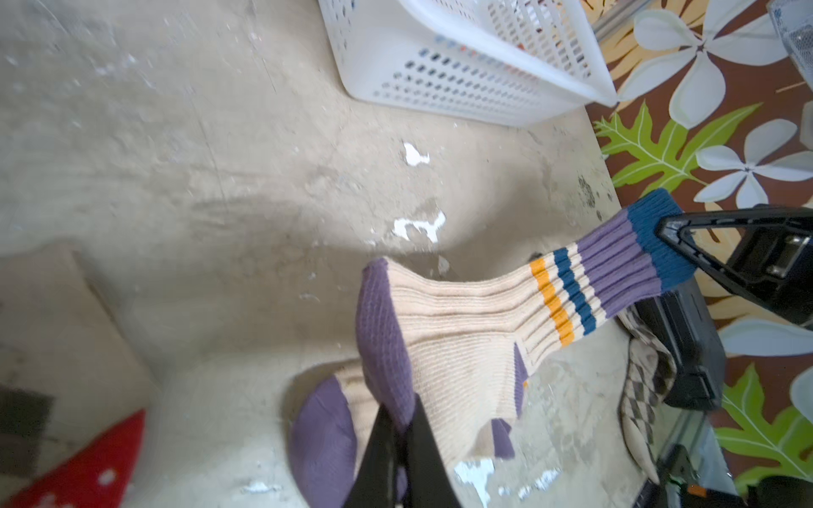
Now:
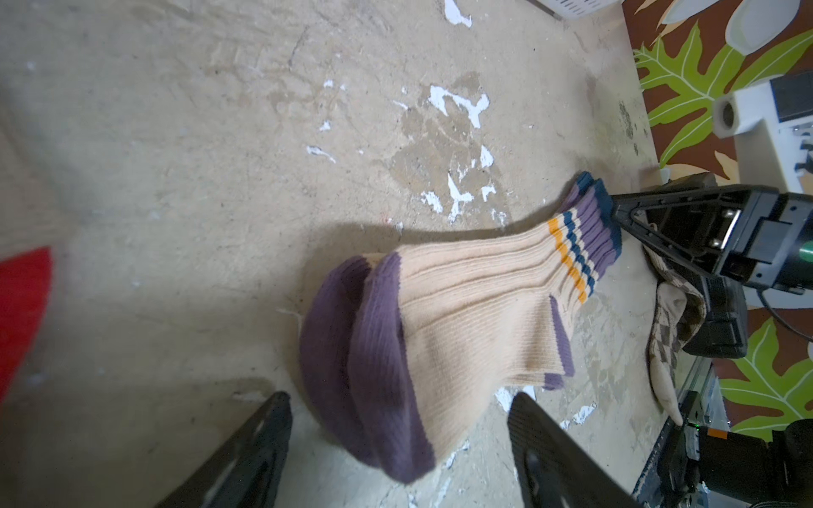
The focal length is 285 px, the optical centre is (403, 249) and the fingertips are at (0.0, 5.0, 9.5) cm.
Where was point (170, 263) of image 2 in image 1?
[208, 398]
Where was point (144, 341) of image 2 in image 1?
[191, 454]
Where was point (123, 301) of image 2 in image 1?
[180, 429]
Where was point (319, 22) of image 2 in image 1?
[309, 201]
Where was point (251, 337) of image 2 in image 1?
[258, 442]
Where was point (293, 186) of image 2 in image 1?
[289, 325]
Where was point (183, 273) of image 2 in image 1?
[215, 403]
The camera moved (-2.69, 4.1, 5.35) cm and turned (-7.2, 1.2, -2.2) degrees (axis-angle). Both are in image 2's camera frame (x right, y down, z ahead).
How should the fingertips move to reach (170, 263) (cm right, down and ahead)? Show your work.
Same point in image 1: (208, 398)
Lens distortion: small, but non-square pixels can throw off triangulation
Depth ~ 8.6 cm
Right of the camera = (x - centre x) * depth / focal length = (170 - 403) * 8.6 / 285 = -7.0 cm
Down from the camera = (y - centre y) * depth / focal length = (263 - 249) * 8.6 / 285 = 0.4 cm
Offset = (right, down, depth) - fingertips = (-7.0, 0.4, 8.6) - (0.0, 5.0, 9.5) = (-7.0, -4.6, -0.9) cm
If I closed now, would that point be between the fingertips? no
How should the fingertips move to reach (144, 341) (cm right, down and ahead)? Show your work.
Same point in image 1: (191, 454)
Lens distortion: small, but non-square pixels can throw off triangulation
Depth ~ 8.0 cm
Right of the camera ~ -7.3 cm
Down from the camera ~ 2.4 cm
Offset = (right, down, depth) - fingertips = (-7.3, 2.4, 8.0) - (0.0, 5.0, 9.5) = (-7.3, -2.6, -1.5) cm
If I closed now, would that point be between the fingertips? no
